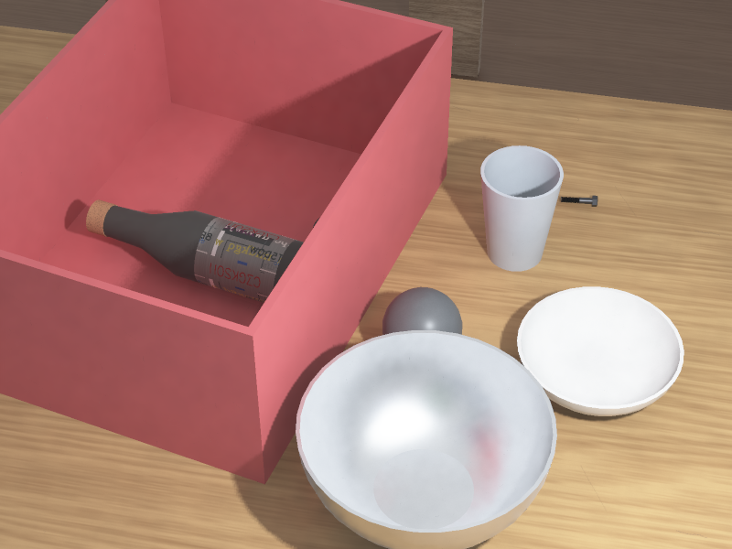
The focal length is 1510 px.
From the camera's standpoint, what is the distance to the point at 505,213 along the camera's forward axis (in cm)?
129.3

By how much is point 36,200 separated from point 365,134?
320 mm

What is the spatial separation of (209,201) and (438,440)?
0.354 meters

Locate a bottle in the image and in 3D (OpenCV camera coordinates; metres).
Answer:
(201,247), at (-0.140, -0.023, 1.291)

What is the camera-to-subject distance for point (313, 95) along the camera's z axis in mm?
1433

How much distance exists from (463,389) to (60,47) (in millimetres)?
648

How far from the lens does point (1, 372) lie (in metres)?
1.226

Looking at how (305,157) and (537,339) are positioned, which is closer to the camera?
(537,339)

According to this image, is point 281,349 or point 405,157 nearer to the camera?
point 281,349

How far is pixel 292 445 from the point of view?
1209 millimetres

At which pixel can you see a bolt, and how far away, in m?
(581, 200), 1.405 m

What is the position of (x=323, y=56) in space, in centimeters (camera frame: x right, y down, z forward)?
(-3.9, -20.2, 139.5)

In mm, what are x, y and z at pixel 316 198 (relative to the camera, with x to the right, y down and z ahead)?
(-47, -72, 1414)

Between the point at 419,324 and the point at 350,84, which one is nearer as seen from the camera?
the point at 419,324

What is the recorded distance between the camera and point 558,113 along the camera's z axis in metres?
1.507

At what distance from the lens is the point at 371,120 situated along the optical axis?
1.424 meters

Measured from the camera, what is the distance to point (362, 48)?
1.371 metres

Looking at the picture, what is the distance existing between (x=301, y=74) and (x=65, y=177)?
0.242 meters

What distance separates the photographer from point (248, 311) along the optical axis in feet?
4.298
